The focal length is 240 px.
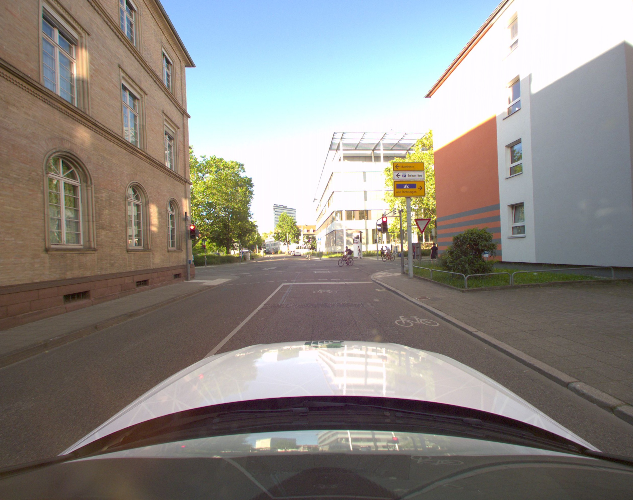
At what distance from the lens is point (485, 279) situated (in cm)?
799

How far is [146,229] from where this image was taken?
1090 centimetres

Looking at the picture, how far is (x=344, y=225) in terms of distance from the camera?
1699 inches

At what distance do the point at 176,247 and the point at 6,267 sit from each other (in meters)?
8.26

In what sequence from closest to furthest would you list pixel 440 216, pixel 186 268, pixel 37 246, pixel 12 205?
pixel 12 205, pixel 37 246, pixel 186 268, pixel 440 216

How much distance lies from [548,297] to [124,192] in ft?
46.6

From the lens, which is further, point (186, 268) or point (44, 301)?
point (186, 268)

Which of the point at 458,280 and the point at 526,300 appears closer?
the point at 526,300

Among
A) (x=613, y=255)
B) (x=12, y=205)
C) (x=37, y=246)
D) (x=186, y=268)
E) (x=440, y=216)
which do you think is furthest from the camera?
(x=440, y=216)

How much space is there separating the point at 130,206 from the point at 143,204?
2.26ft

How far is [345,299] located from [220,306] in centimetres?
387

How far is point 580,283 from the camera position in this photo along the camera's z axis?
729 cm

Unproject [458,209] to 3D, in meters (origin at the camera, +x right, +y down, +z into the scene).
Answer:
(8.78, -2.45, 14.61)

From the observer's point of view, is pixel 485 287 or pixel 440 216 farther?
pixel 440 216

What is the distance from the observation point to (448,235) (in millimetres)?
15713

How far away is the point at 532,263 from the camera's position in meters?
10.3

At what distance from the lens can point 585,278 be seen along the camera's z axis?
7.42m

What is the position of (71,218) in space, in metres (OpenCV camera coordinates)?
(-7.65, -0.97, 7.69)

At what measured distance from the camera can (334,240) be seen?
159ft

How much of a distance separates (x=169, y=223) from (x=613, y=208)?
18255mm

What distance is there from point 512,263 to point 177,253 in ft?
56.4

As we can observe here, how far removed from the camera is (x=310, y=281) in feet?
38.9

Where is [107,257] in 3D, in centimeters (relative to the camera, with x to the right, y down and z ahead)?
(-729, 25, 860)
